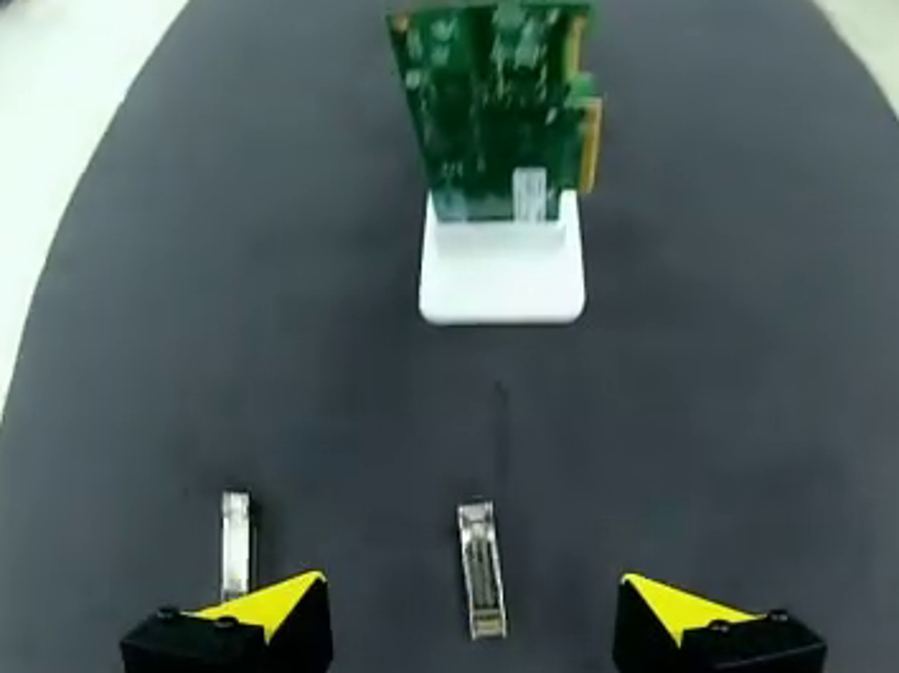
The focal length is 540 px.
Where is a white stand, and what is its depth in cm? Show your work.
Location: (486, 273)
Edge pixels: (422, 267), (579, 256)
Apparent size = sqrt((579 - 422)^2 + (267 - 256)^2) = 157 px
True size ≈ 7.9 cm
Distance = focal length * true size / apparent size = 540 * 7.9 / 157 = 27.2 cm
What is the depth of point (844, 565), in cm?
20.2
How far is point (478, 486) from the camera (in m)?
0.230
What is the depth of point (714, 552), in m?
0.212
